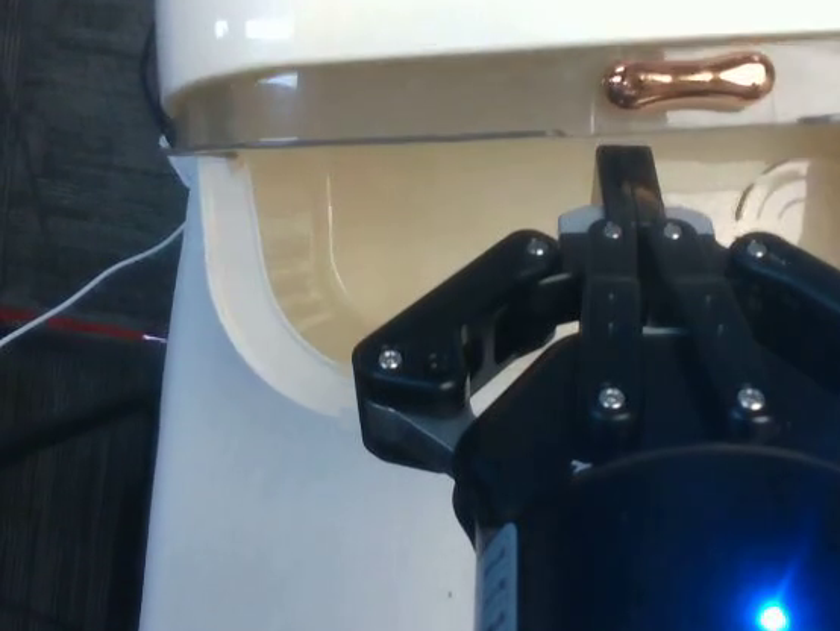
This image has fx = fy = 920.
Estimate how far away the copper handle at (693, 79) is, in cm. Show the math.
Actual size ≈ 4.6 cm
Endpoints: (602, 85), (773, 75)
Size in the image = √((773 − 602)² + (85 − 75)²) = 171 px
Distance from the camera = focal length × actual size / size in the image = 920 × 4.6 / 171 = 24.7 cm
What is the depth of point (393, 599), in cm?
54.5
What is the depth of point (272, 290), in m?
0.390
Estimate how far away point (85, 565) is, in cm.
138.8
